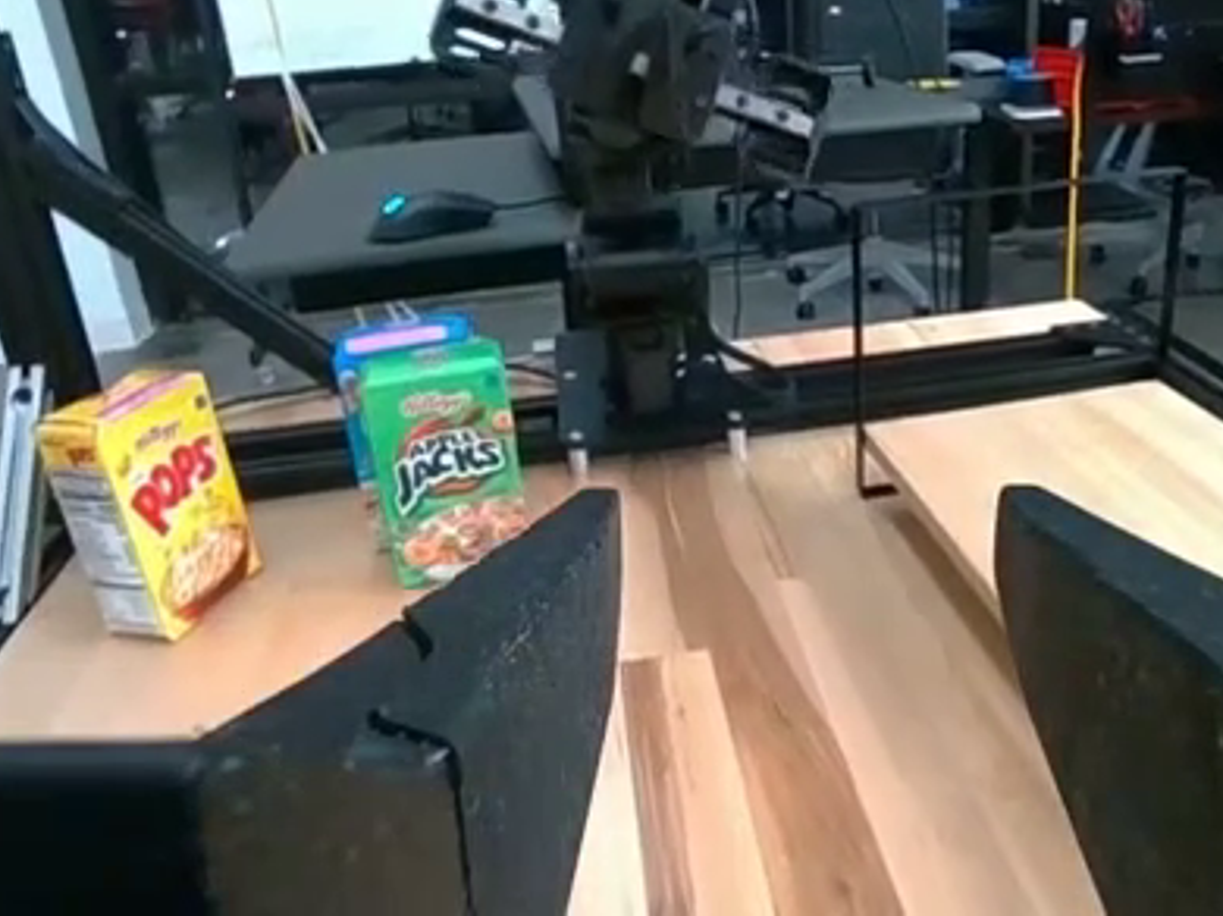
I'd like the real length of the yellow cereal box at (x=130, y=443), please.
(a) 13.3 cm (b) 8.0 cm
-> a
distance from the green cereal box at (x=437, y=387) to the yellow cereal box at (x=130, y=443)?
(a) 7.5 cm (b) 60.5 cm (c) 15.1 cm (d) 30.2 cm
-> c
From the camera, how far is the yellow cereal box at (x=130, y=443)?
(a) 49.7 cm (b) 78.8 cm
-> a
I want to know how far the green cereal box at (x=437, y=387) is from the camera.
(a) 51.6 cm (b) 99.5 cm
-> a
